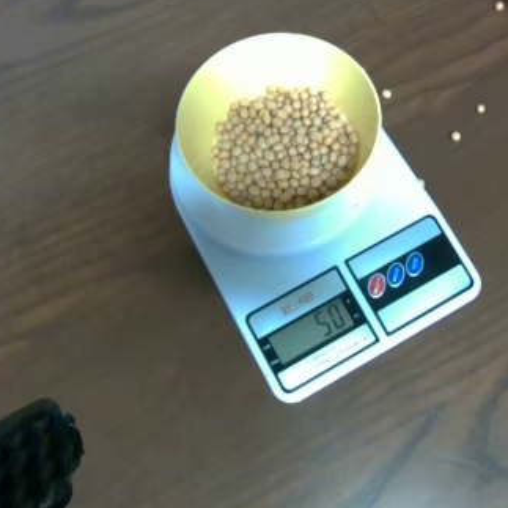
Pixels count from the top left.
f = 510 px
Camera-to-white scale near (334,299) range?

32.7 cm

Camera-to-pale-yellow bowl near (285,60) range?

32.8 cm

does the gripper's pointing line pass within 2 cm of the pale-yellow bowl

nope

